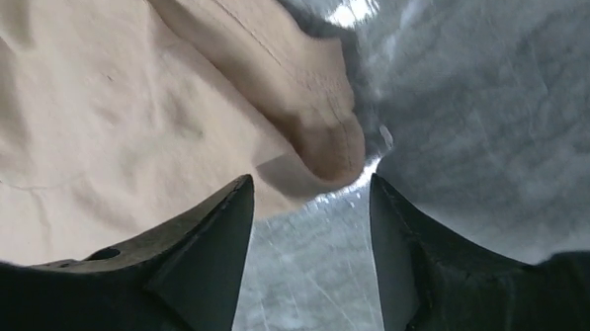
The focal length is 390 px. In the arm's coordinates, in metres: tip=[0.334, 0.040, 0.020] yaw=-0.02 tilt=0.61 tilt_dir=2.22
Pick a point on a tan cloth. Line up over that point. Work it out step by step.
Tan cloth: at (159, 79)
Spot straight below the gripper: (310, 185)
Gap right in the image ≈ -0.059 m
Gap up in the image ≈ 0.038 m
Image right, in the arm's axes = (cos(yaw), sin(yaw)) = (cos(-0.02), sin(-0.02)) = (1.000, -0.020)
Image up, in the arm's axes = (-sin(yaw), cos(yaw)) = (0.020, 1.000)
Move = gap right · image right + gap up · image up = -0.059 · (1.000, -0.020) + 0.038 · (0.020, 1.000) = (-0.058, 0.039) m
Target = tip + move = (0.334, 0.040) + (-0.058, 0.039) = (0.276, 0.079) m
Length of the move = √((-0.058)² + 0.039²) = 0.070 m
Already lined up (within 0.02 m)? 0.070 ≥ 0.02, so no
